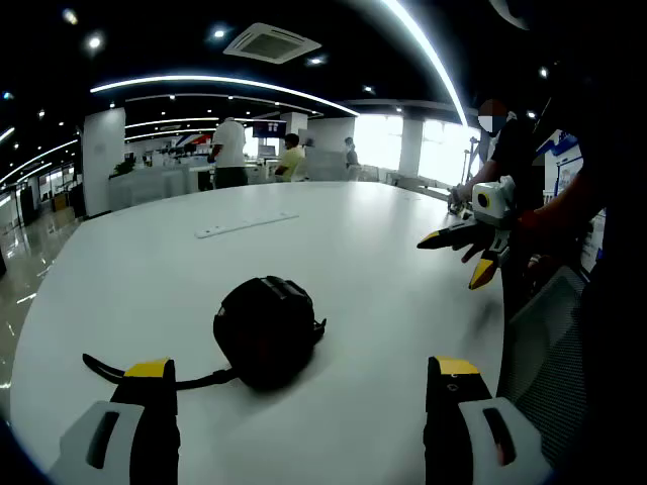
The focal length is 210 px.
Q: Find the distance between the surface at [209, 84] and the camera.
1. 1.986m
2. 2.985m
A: 2
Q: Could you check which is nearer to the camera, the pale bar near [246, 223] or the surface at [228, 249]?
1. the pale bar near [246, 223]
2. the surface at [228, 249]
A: 2
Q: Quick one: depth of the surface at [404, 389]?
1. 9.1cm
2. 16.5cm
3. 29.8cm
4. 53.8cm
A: 2
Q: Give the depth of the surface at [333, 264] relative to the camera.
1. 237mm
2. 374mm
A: 2
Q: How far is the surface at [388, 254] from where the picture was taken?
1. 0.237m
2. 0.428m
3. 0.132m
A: 2
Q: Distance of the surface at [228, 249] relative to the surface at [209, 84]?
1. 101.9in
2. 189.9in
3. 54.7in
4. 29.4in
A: 2
